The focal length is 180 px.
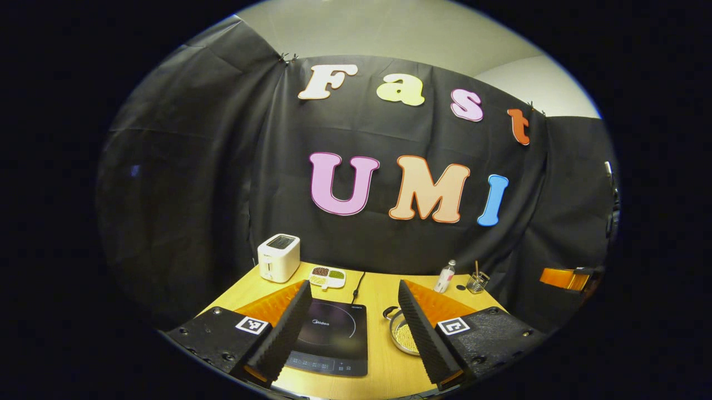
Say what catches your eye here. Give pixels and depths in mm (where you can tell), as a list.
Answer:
- pot (405,332): 351 mm
- induction cooktop (332,337)
- table (384,294): 628 mm

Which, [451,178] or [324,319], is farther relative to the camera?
[451,178]

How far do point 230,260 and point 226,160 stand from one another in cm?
54.1

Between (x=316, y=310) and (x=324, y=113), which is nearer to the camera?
(x=316, y=310)

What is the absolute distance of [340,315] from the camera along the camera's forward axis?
16.95 inches

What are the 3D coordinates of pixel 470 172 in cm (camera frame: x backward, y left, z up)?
(-69.9, -53.2, 16.3)

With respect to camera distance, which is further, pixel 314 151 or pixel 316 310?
pixel 314 151

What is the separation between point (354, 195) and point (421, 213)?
0.988 ft

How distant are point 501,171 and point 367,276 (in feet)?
3.00

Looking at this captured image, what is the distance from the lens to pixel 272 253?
1.886 feet

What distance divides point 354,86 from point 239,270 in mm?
1225

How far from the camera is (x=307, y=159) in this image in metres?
0.76

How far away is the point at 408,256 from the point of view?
780mm

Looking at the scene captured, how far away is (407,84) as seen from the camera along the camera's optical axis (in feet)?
2.19

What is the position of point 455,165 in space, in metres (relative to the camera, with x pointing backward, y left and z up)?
(-0.696, -0.444, 0.191)

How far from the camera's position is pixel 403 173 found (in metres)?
0.71

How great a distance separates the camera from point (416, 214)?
749mm

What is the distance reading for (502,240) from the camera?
724 mm
